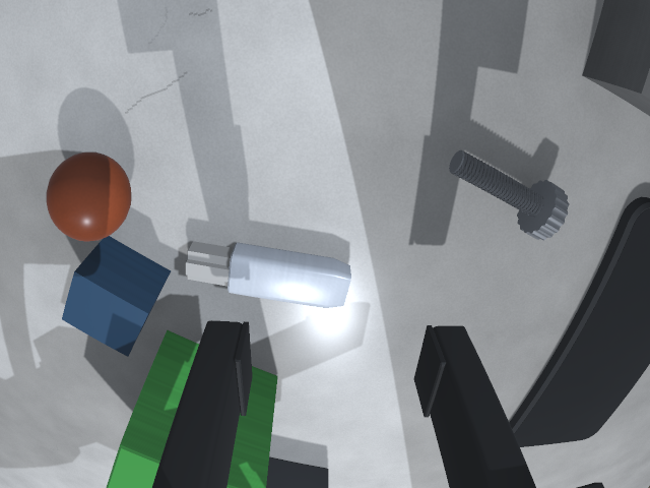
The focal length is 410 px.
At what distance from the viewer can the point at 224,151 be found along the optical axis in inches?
4.86

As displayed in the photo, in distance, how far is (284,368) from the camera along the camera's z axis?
6.68 inches

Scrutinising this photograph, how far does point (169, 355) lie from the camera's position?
148 millimetres

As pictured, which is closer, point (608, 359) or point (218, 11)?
point (218, 11)

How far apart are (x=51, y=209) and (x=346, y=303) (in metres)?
0.107

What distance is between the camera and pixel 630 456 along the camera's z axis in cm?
24.1

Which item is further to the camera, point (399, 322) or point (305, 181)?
point (399, 322)

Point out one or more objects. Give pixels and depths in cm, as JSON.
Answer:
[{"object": "phone", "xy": [619, 321], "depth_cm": 15.2}, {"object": "ball", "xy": [88, 196], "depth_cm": 10.2}, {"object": "box", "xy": [161, 412], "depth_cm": 12.7}, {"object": "bolt", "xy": [535, 205], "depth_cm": 11.9}, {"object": "plug", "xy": [270, 273], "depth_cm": 13.2}, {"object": "block", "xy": [114, 294], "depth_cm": 11.9}]

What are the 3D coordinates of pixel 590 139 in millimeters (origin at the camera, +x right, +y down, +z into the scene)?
(94, -36, 121)

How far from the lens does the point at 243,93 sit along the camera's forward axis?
11.5cm

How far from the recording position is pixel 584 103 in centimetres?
11.5

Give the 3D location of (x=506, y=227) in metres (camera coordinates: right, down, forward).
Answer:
(0.065, -0.006, 0.138)

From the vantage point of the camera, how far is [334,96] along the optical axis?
0.116 meters

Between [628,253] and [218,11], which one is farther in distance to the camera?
[628,253]

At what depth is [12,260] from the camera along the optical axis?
0.467 ft

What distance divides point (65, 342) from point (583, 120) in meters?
0.236

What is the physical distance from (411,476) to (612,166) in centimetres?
20.3

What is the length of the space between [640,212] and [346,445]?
0.178 meters
